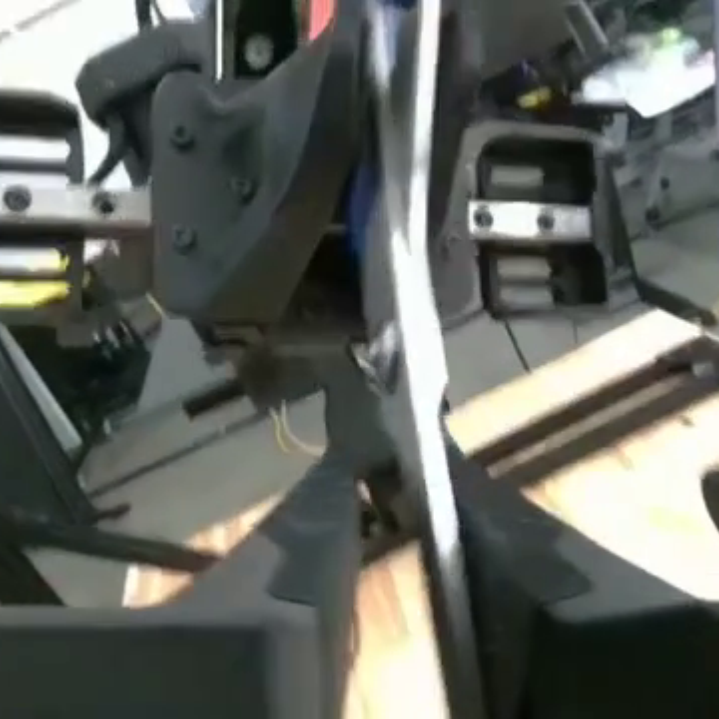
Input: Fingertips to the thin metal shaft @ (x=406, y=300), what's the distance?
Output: It's 31 mm.
